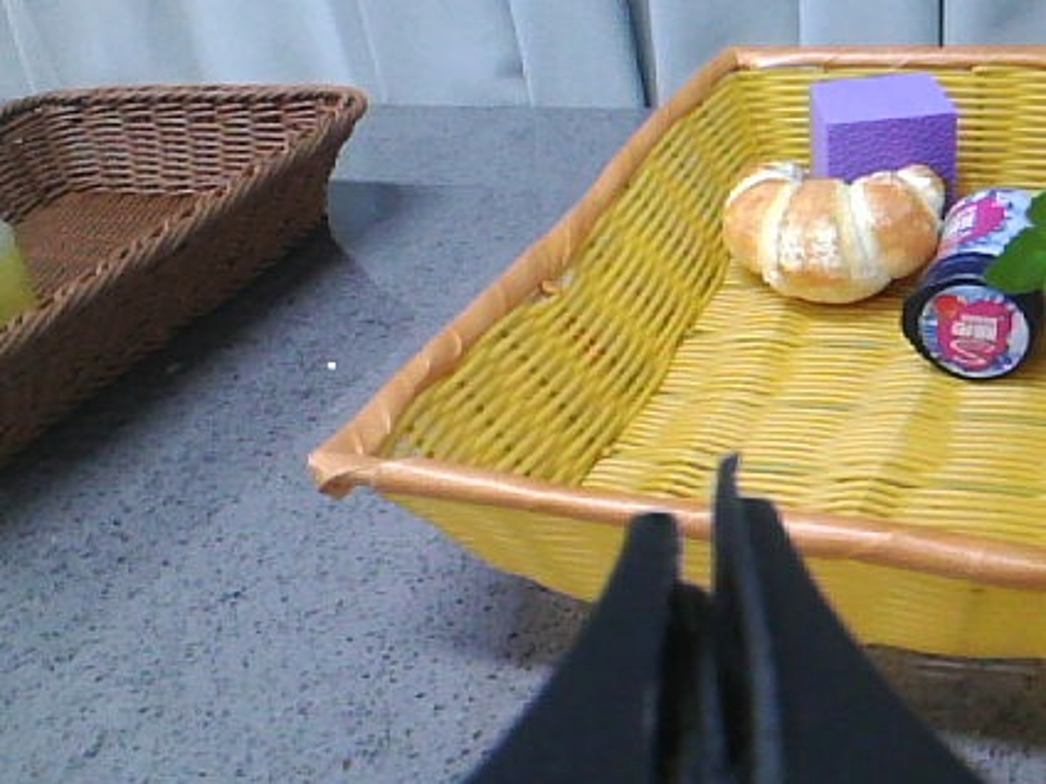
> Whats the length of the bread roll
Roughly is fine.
93 mm
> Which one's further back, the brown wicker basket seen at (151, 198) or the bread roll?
the brown wicker basket
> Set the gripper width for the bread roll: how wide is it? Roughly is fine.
52 mm
